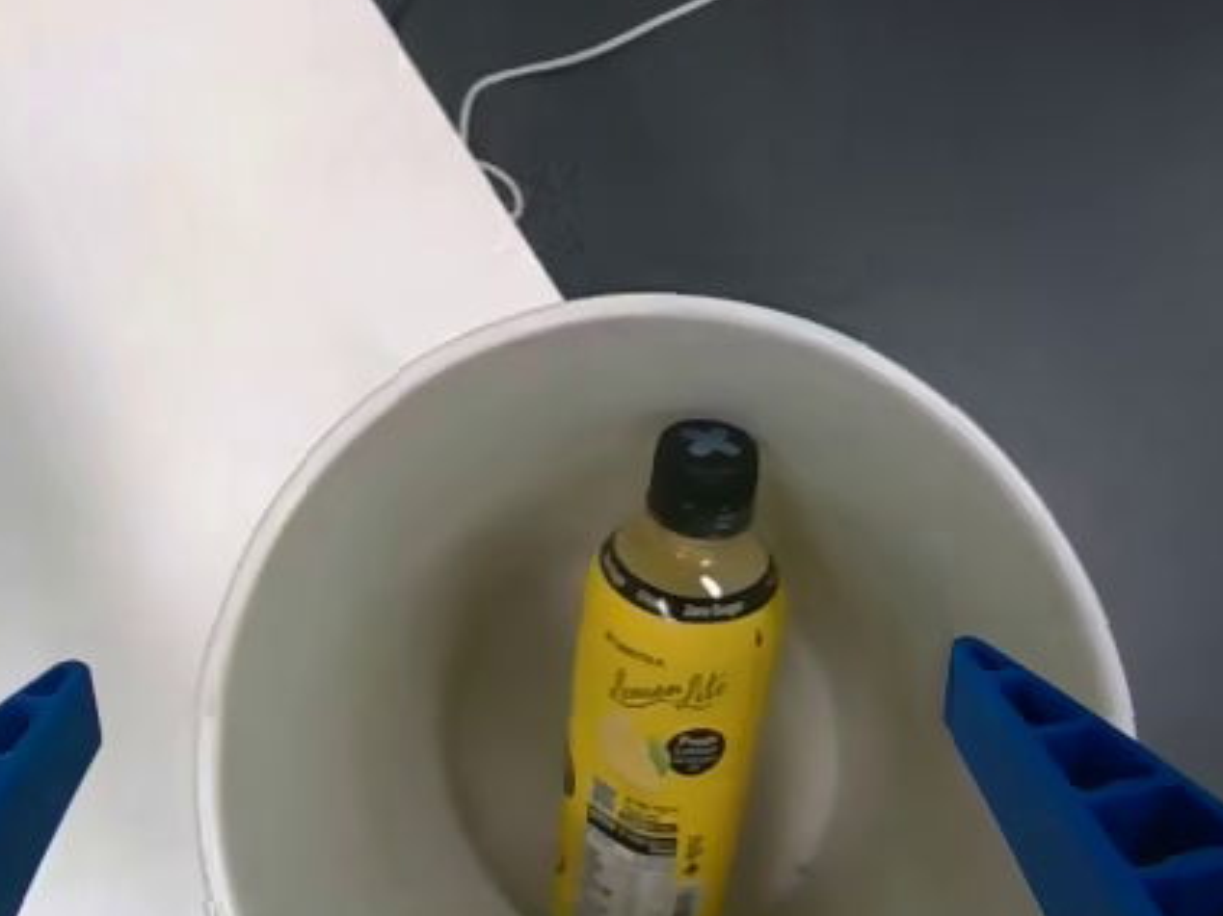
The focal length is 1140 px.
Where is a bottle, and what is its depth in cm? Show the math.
Pixel: (660, 706)
Endpoints: (573, 679), (762, 721)
Span in pixels = sqrt((762 - 573)**2 + (721 - 679)**2) = 194 px
True span ~ 5.9 cm
Distance = focal length * true span / span in pixels = 1140 * 5.9 / 194 = 34.7 cm
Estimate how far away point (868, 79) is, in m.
1.39
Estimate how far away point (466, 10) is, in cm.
148.7
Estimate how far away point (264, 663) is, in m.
0.28
